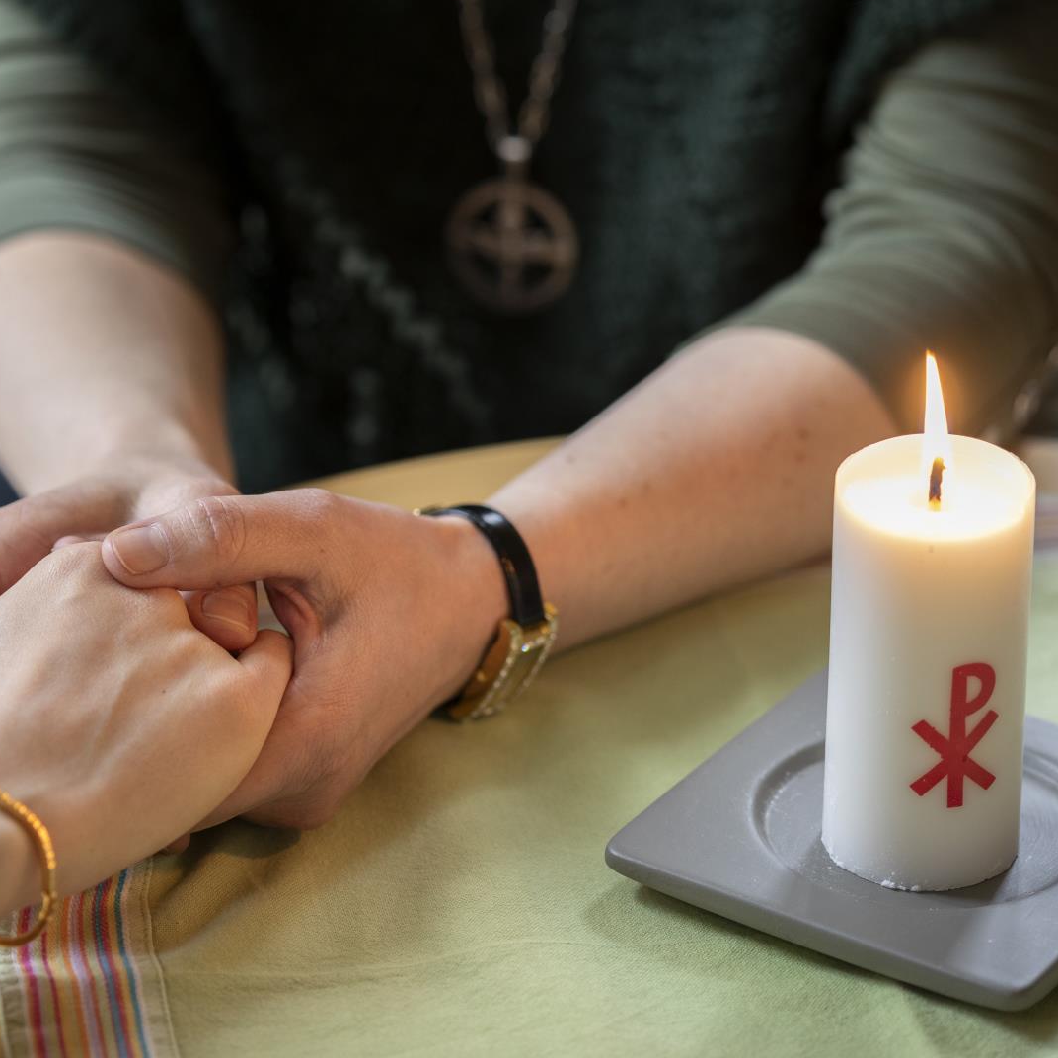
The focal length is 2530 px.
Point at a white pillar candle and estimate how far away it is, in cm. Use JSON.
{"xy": [926, 655], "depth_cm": 63.6}
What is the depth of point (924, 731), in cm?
64.6
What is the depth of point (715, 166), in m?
1.028
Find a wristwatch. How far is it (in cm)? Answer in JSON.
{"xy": [512, 629], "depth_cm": 77.6}
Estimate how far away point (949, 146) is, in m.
0.924
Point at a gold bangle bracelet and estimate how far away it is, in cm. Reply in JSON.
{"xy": [2, 804], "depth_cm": 65.7}
